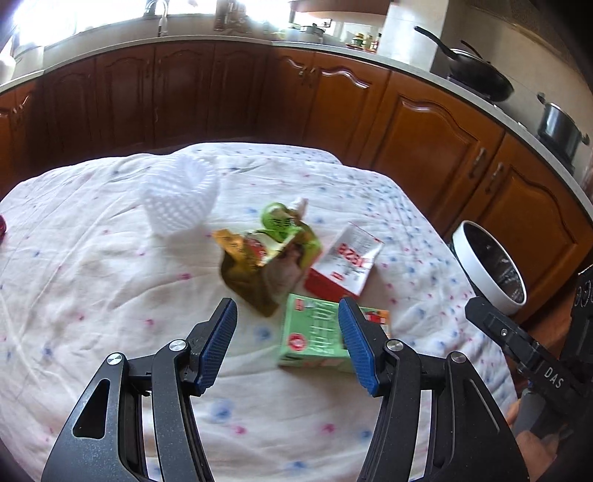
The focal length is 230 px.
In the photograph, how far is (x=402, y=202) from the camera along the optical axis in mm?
363

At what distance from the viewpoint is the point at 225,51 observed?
3.126ft

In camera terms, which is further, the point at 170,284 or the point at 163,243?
the point at 163,243

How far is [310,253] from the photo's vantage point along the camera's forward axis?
0.233 meters

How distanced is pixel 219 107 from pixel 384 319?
148.7cm

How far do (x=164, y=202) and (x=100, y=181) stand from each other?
203 mm

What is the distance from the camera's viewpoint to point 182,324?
6.27 inches

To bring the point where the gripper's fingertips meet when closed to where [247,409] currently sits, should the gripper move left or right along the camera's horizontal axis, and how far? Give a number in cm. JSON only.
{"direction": "left", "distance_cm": 2.6}

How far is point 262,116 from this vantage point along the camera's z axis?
135.9cm

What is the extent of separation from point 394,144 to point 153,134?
129.7 cm

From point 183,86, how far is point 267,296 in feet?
4.532

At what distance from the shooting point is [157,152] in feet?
3.952

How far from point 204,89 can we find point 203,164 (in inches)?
49.83

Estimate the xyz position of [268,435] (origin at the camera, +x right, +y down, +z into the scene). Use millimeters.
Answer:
(-12, 128, 114)

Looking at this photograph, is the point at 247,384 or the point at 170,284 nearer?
the point at 247,384

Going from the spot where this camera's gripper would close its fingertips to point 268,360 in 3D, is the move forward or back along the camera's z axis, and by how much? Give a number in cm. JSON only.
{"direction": "forward", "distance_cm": 2.4}

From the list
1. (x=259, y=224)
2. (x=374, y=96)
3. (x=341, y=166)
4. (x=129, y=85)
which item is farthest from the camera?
(x=129, y=85)

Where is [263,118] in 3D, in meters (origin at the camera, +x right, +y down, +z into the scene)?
(-0.145, -0.831, 1.351)

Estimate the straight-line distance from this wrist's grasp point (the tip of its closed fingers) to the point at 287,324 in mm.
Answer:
27

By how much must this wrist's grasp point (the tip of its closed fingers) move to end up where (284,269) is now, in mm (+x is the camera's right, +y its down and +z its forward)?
(-1, -12, 70)

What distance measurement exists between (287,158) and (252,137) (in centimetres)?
131.6

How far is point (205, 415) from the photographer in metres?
0.115

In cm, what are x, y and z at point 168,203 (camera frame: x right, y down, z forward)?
(-9.8, -3.4, 17.3)

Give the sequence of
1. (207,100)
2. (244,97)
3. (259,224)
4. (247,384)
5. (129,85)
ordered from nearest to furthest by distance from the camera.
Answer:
(247,384)
(259,224)
(129,85)
(207,100)
(244,97)

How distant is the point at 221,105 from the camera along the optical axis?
121.6 cm

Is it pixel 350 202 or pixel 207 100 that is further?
pixel 207 100

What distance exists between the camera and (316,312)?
0.158 meters
